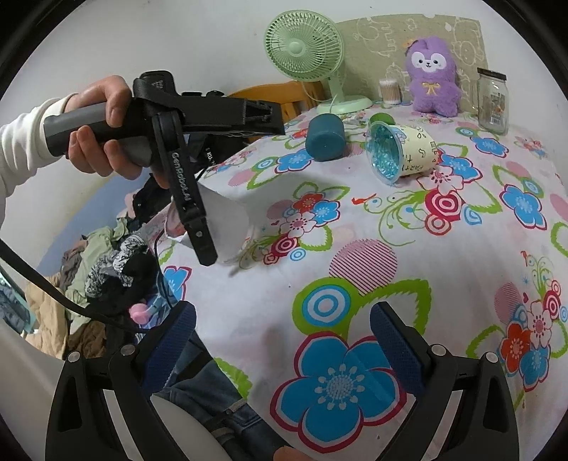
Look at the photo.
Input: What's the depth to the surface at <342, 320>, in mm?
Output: Approximately 151mm.
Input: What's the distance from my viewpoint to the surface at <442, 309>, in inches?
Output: Looks like 5in.
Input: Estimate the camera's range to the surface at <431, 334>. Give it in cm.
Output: I'd say 12cm.
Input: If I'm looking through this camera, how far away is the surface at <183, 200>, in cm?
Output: 13cm.
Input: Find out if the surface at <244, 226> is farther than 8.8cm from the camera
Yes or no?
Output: Yes
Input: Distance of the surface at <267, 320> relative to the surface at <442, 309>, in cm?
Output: ~14cm
